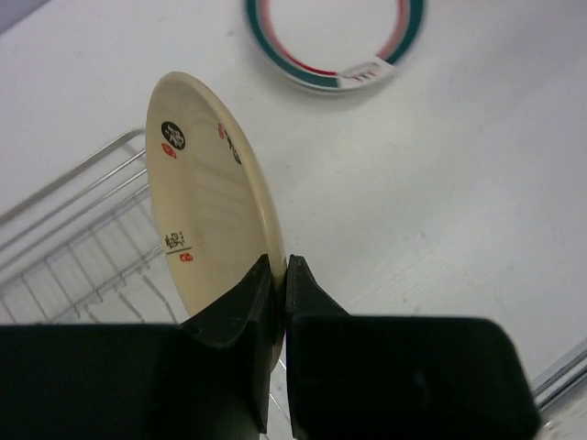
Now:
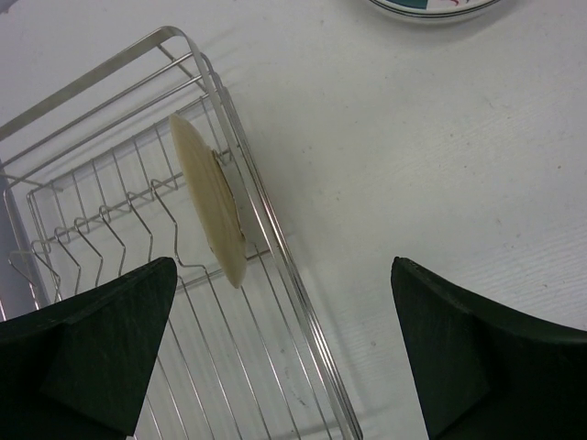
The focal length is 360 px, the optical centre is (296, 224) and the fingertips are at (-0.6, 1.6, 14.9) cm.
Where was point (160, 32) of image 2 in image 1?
[125, 136]
